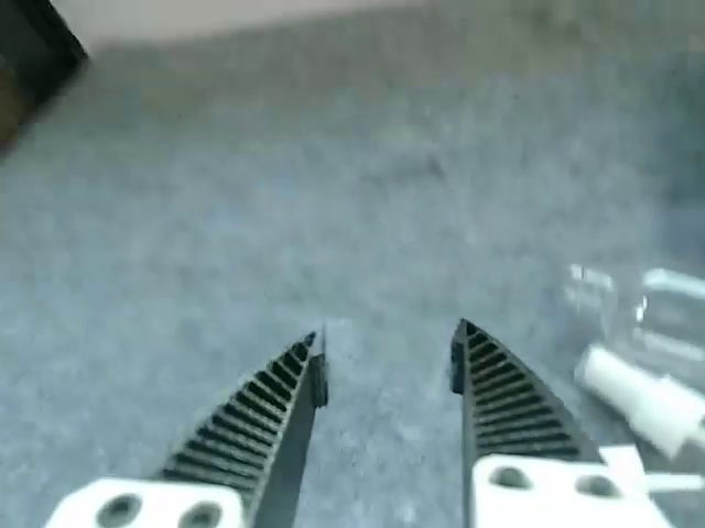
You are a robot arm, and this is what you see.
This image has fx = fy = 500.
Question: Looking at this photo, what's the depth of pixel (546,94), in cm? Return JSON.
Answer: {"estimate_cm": 30.1}

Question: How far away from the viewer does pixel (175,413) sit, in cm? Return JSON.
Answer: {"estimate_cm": 24.6}

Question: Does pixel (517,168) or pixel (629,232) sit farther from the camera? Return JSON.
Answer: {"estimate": "pixel (517,168)"}

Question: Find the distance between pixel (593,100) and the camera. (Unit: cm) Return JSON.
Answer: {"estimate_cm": 28.7}

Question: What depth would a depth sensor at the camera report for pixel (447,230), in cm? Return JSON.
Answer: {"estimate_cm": 26.3}

